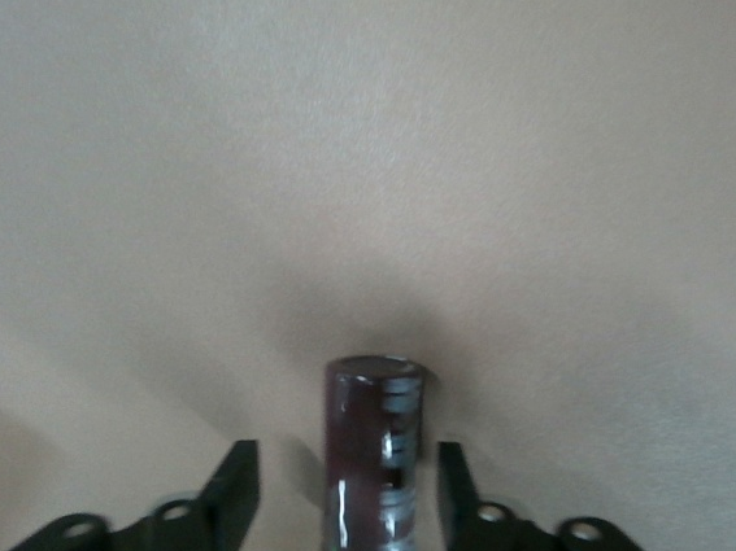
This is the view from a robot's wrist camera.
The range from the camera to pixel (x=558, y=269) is 15.6 centimeters.
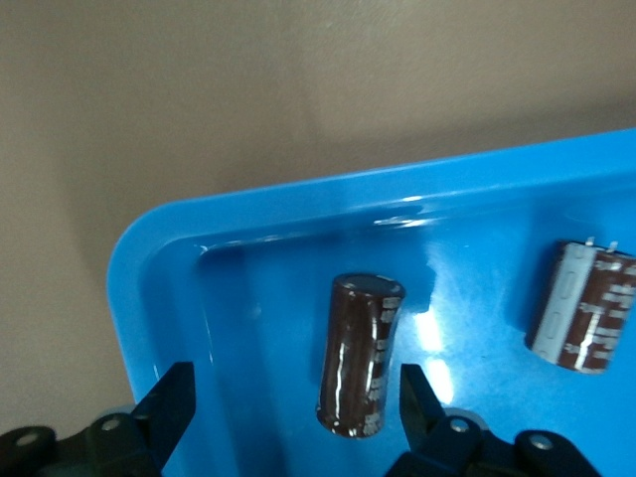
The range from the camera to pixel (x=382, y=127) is 15.9 centimeters.
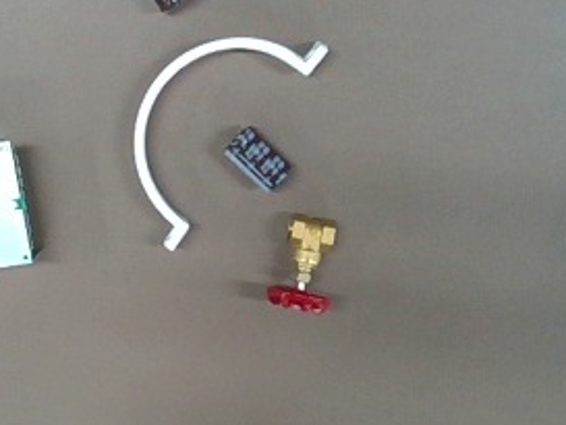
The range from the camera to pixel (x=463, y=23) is 64.7 centimeters.
